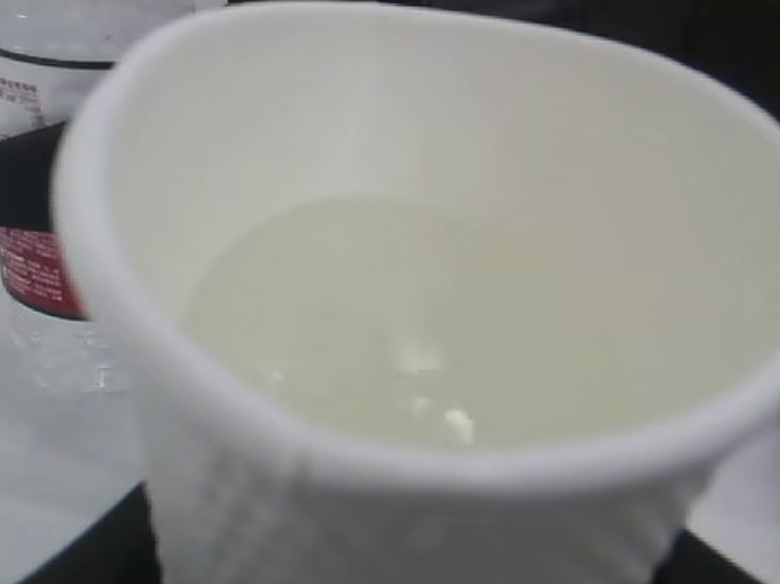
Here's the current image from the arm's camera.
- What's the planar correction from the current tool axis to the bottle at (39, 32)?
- 83mm left / 70mm up.
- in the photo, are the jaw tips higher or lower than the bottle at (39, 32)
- Lower.
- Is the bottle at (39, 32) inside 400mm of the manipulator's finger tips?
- Yes.
